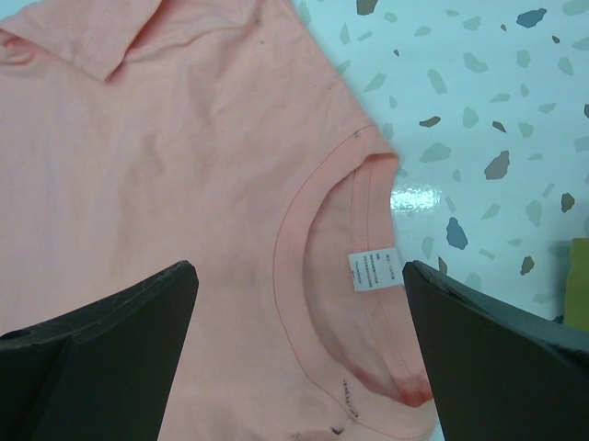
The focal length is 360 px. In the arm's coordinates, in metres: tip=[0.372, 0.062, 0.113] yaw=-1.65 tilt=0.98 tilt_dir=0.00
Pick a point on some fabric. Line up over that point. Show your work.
Fabric: pixel (575, 310)
Spot straight below the gripper: (316, 267)
Error right in the picture ≈ 0.157 m
Error up in the picture ≈ -0.026 m
Picture right, in the arm's axes = (cos(yaw), sin(yaw)) = (cos(-1.65), sin(-1.65)) = (-0.079, -0.997)
Picture up, in the arm's axes = (-sin(yaw), cos(yaw)) = (0.997, -0.079)
Move = error right × picture right + error up × picture up = 0.157 × (-0.079, -0.997) + (-0.026) × (0.997, -0.079) = (-0.038, -0.154) m
Target = tip + move = (0.372, 0.062) + (-0.038, -0.154) = (0.334, -0.092) m
Length of the move = √((-0.038)² + (-0.154)²) = 0.159 m
Lined up already (within 0.02 m)? 0.159 ≥ 0.02, so no
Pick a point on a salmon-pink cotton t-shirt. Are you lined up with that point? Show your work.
Salmon-pink cotton t-shirt: pixel (175, 130)
Spot straight below the gripper: (316, 267)
Error right in the picture ≈ -0.101 m
Error up in the picture ≈ 0.097 m
Picture right, in the arm's axes = (cos(yaw), sin(yaw)) = (cos(-1.65), sin(-1.65)) = (-0.079, -0.997)
Picture up, in the arm's axes = (-sin(yaw), cos(yaw)) = (0.997, -0.079)
Move = error right × picture right + error up × picture up = -0.101 × (-0.079, -0.997) + 0.097 × (0.997, -0.079) = (0.105, 0.093) m
Target = tip + move = (0.372, 0.062) + (0.105, 0.093) = (0.477, 0.155) m
Length of the move = √(0.105² + 0.093²) = 0.140 m
Lined up (within 0.02 m)? 0.140 ≥ 0.02, so no
